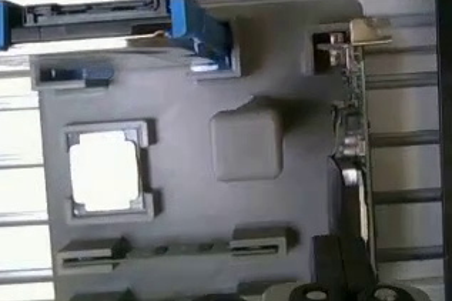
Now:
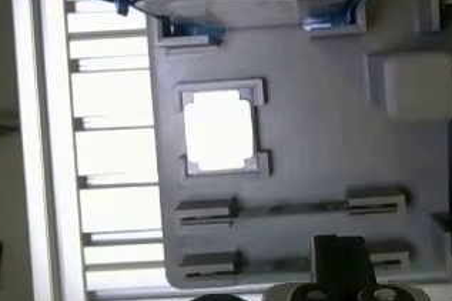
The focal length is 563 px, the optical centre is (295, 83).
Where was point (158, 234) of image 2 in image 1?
[49, 273]
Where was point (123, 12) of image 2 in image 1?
out of view
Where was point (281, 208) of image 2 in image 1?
[166, 249]
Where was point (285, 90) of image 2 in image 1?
[172, 131]
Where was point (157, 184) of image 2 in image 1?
[47, 224]
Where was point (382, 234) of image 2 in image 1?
[266, 275]
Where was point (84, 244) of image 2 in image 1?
out of view
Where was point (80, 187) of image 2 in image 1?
out of view
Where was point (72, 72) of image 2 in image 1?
out of view
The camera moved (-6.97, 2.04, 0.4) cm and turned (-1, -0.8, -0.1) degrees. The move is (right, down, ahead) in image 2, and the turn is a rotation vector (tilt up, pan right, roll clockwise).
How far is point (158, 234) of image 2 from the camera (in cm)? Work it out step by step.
In image 1: (49, 273)
Lens distortion: small
Corrected for the turn = (49, 273) rotated by (1, 0.8, 0.1) degrees = (59, 261)
Disparity in x = 59 - 158 = -99 px
Pixels from centre = 59 - 295 = -236 px
Depth = (focal length × move right - pixels from centre × move ahead) / disparity = (563 × (-6.97) - (-236) × 0.4) / (-99) = (-3924.11 - (-94.4)) / (-99) = -3829.71 / (-99) = 38.7 cm
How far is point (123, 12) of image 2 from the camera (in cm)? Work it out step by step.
In image 1: out of view, so can't triangulate
Estimated depth ≈ 24.9 cm
